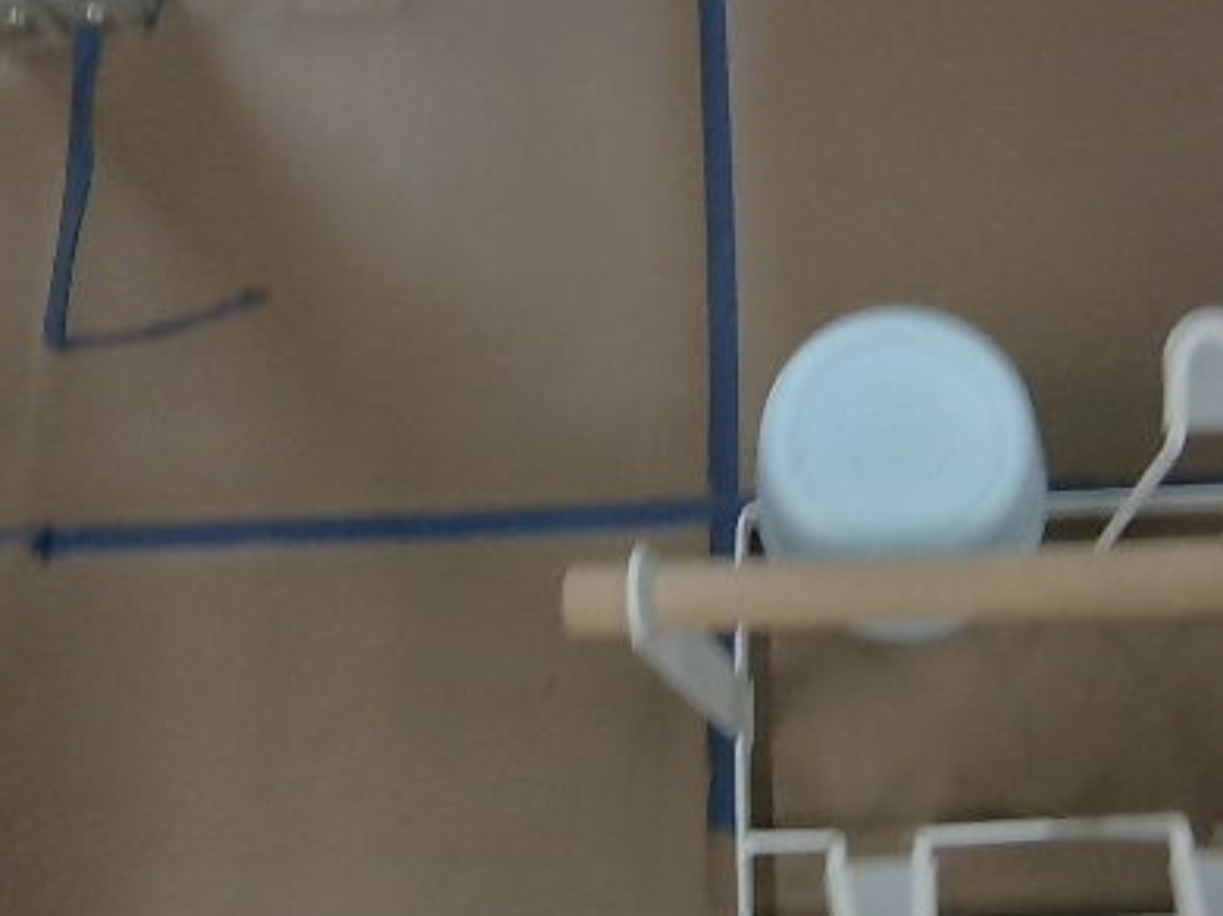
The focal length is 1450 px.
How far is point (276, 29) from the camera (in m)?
0.547
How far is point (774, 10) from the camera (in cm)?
52.4
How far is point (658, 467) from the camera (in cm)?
47.8
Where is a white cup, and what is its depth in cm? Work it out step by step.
Location: (902, 451)
Edges: (763, 435), (1038, 428)
Apparent size = sqrt((1038 - 763)**2 + (435 - 428)**2) = 275 px
Actual size ~ 5.8 cm
Distance from the camera = focal length * actual size / apparent size = 1450 * 5.8 / 275 = 30.6 cm
